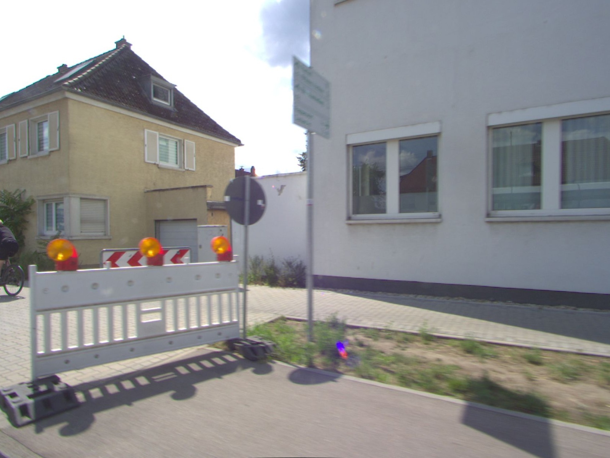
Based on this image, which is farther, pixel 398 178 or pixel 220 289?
pixel 398 178

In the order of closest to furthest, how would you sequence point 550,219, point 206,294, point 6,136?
point 206,294 → point 550,219 → point 6,136

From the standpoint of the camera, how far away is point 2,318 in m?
6.14

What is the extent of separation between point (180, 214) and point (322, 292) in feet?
27.6

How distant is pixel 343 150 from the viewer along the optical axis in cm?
833

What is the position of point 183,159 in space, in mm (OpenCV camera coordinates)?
(-5630, -3064, 17187)

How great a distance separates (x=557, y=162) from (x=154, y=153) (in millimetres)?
14225

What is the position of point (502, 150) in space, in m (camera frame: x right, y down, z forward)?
(3.74, -1.42, 7.23)

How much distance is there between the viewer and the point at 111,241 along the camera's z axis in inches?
553

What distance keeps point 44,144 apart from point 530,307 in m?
16.6

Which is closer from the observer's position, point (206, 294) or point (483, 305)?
point (206, 294)

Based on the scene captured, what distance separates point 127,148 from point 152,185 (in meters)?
1.72

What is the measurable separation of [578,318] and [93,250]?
14.1 metres

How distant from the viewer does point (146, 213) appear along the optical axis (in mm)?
15338

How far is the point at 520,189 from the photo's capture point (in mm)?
6862

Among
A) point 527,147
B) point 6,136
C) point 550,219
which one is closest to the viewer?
point 550,219

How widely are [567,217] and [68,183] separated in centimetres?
1417

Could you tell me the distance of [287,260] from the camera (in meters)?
9.80

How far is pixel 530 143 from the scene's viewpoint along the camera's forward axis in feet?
22.9

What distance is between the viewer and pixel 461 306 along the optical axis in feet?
21.6

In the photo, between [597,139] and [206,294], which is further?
[597,139]

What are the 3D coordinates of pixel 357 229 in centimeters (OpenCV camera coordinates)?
(114, 1, 816)

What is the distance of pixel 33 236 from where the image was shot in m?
13.9
